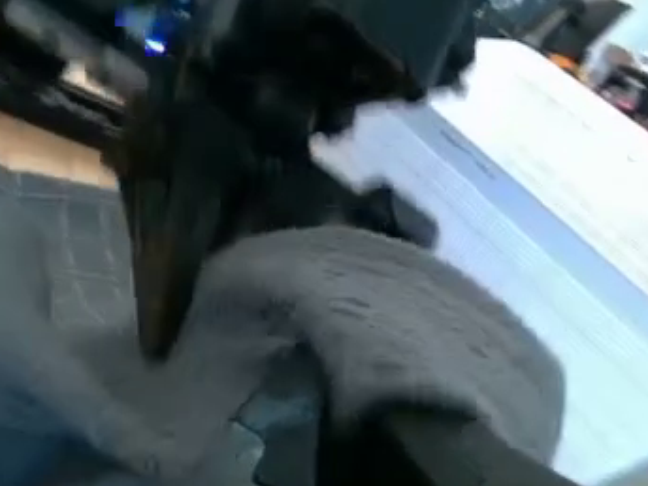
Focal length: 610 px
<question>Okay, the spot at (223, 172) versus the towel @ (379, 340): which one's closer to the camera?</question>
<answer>In this photo, of the spot at (223, 172) and the towel @ (379, 340), the one closer to the camera is the towel @ (379, 340).</answer>
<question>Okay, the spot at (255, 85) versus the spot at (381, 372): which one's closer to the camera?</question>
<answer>In this photo, of the spot at (255, 85) and the spot at (381, 372), the one closer to the camera is the spot at (381, 372).</answer>
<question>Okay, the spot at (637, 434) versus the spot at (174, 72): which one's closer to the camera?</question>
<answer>In this photo, of the spot at (637, 434) and the spot at (174, 72), the one closer to the camera is the spot at (174, 72).</answer>
